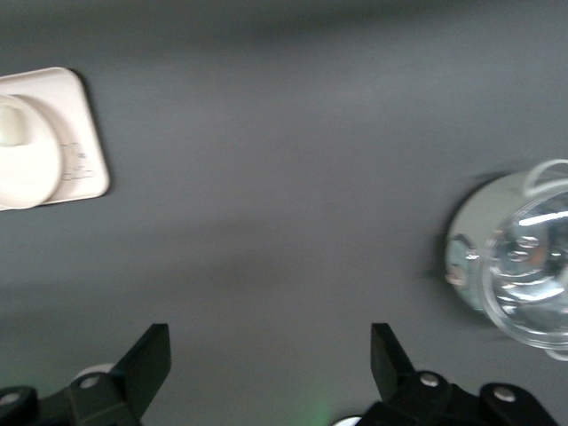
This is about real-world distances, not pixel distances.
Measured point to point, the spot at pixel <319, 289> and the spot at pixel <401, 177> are 9.9 inches apart.
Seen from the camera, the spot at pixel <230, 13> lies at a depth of 20.9 inches.
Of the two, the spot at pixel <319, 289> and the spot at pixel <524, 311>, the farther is the spot at pixel <319, 289>.
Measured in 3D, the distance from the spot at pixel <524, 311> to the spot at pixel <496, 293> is 2.1 inches.
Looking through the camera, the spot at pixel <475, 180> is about 22.5 inches away.
